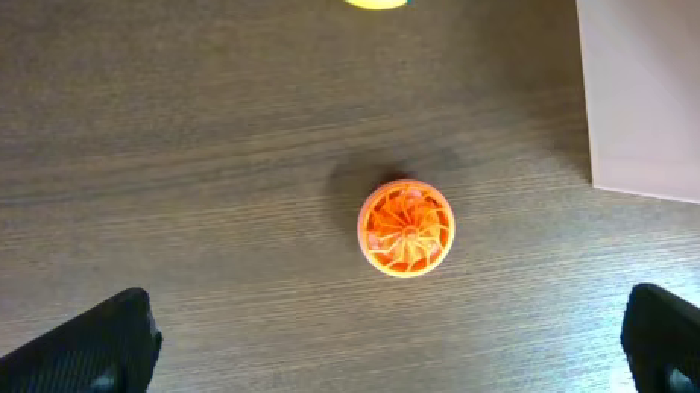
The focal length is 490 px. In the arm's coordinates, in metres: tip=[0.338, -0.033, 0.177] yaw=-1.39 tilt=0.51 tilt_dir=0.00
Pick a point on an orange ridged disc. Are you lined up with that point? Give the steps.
Orange ridged disc: at (404, 228)
Spot straight below the gripper: (360, 217)
Offset right in the picture ≈ 0.023 m
Offset up in the picture ≈ -0.004 m
Picture right, in the arm's axes = (cos(yaw), sin(yaw)) = (cos(-1.39), sin(-1.39)) = (0.180, -0.984)
Picture up, in the arm's axes = (-sin(yaw), cos(yaw)) = (0.984, 0.180)
Move = offset right · picture right + offset up · picture up = 0.023 · (0.180, -0.984) + (-0.004) · (0.984, 0.180) = (0.000, -0.023) m
Target = tip + move = (0.338, -0.033) + (0.000, -0.023) = (0.338, -0.056) m
Distance to move = √(0.000² + (-0.023)²) = 0.023 m
Lined up (within 0.02 m)? 0.023 ≥ 0.02, so no
